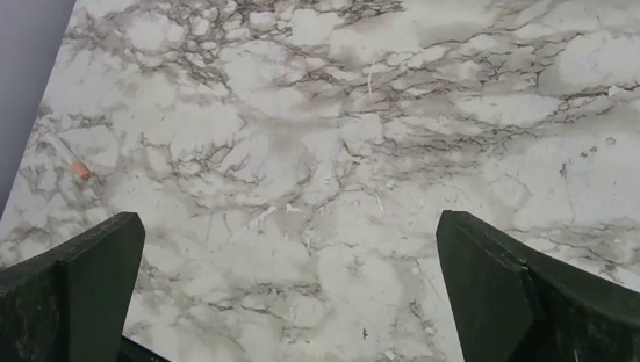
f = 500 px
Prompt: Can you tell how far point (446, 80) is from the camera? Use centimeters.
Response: 41.8 centimeters

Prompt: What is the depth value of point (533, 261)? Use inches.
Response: 4.1 inches

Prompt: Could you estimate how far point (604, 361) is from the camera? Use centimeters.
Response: 6.9 centimeters

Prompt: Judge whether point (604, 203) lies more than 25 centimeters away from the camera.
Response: yep

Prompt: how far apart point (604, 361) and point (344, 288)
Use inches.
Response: 14.2 inches

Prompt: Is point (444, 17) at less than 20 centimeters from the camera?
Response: nope

